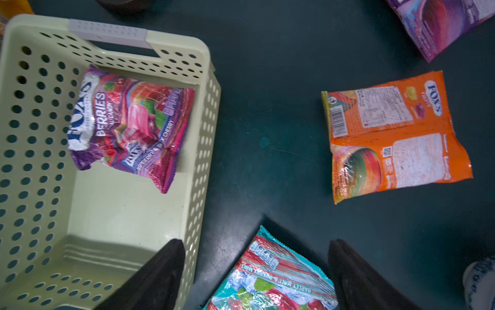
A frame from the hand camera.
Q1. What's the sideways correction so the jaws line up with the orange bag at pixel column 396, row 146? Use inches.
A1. 7.1 inches right.

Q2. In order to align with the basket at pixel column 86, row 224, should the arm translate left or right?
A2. Left.

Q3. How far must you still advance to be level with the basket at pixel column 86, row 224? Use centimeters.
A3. 11.4 centimeters.

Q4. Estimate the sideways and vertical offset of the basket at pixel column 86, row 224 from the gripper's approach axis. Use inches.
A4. 9.5 inches left / 4.3 inches down.

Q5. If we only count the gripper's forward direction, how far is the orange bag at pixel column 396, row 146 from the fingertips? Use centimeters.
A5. 13.9 centimeters.

